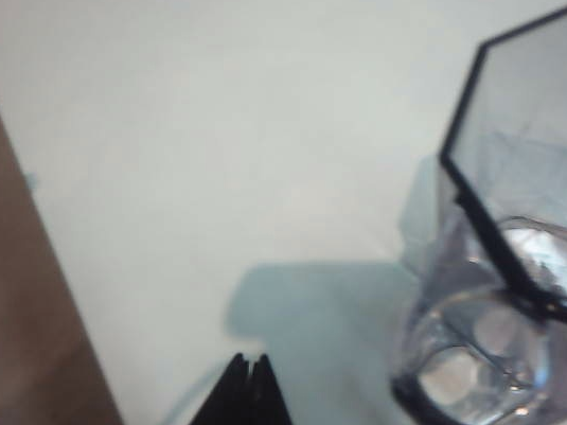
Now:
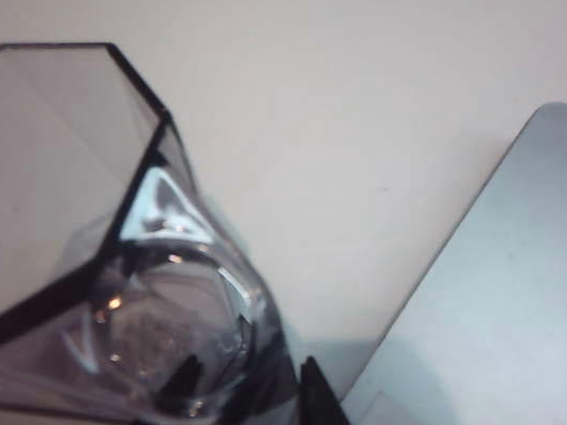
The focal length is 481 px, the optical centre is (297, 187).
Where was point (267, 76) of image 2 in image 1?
out of view
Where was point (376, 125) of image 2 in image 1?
out of view
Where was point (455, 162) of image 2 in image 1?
out of view
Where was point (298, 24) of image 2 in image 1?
out of view
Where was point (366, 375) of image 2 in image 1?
out of view
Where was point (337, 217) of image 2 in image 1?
out of view
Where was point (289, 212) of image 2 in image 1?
out of view
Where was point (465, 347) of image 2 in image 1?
out of view
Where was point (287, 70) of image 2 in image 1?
out of view
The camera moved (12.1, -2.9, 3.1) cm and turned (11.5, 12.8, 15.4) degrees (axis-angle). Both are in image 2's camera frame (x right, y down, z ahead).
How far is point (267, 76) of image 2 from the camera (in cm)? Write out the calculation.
Same point in image 1: out of view, so can't triangulate
Depth ≈ 25.7 cm
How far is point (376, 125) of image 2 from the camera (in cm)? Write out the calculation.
Same point in image 1: out of view, so can't triangulate
Depth ≈ 22.5 cm
